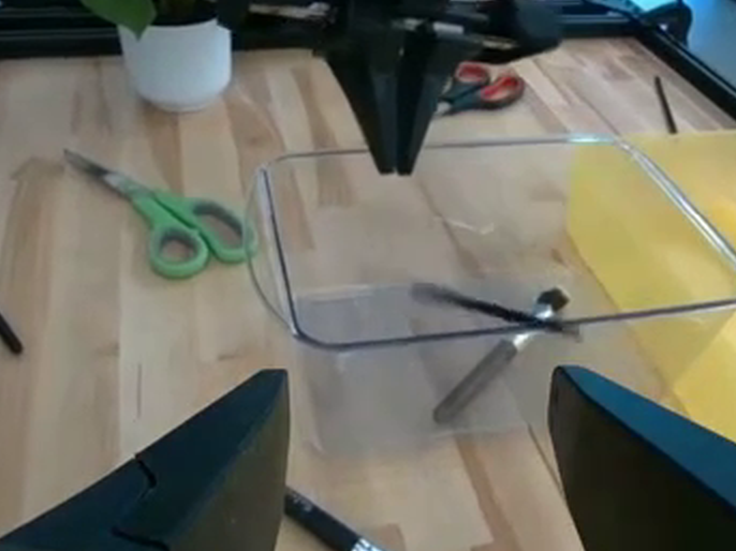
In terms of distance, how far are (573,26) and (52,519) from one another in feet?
2.826

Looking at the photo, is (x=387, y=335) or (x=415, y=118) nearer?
(x=415, y=118)

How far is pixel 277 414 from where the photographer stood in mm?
94

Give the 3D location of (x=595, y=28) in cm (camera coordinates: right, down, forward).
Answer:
(26.9, -29.2, 82.9)

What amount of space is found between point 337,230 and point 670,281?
229 millimetres

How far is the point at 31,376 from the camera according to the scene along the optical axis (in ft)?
1.302

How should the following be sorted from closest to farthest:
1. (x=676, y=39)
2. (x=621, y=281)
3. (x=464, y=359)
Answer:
(x=464, y=359)
(x=621, y=281)
(x=676, y=39)

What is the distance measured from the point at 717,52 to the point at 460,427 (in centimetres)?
323.0

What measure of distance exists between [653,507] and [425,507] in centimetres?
29.2

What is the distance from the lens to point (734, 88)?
2.357 feet

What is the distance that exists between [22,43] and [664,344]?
0.639 meters

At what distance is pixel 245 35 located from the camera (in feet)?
2.355

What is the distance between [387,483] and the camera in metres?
0.362

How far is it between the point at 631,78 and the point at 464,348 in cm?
55.7

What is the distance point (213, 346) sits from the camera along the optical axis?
0.424 m

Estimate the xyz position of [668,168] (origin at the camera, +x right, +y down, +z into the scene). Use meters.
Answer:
(0.232, -0.083, 0.540)

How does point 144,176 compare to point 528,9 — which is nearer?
point 528,9

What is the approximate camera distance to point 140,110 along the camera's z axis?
2.054 ft

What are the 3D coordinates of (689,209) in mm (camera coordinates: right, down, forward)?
(183, -38, 396)

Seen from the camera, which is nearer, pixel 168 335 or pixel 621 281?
pixel 168 335

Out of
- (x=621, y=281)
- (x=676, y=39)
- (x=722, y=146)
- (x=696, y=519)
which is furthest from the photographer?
(x=676, y=39)

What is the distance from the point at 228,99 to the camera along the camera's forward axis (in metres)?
0.652

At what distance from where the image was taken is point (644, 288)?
17.49 inches
